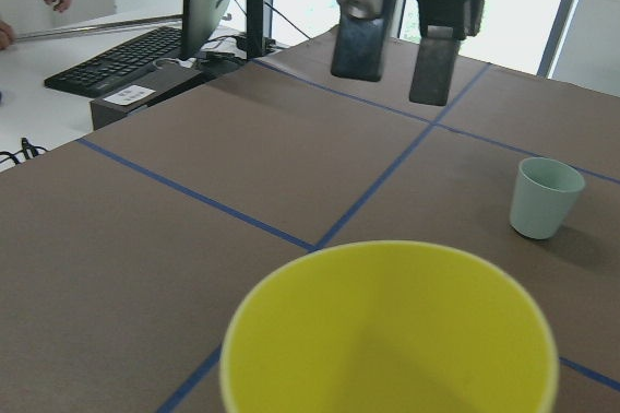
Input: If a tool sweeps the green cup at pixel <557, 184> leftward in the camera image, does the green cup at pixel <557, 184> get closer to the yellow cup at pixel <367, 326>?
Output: yes
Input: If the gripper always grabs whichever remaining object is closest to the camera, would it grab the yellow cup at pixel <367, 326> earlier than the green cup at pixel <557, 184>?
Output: yes
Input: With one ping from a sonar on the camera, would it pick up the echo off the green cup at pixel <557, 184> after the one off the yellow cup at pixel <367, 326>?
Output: yes
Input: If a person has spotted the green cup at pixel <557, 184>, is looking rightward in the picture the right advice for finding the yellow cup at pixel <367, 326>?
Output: no
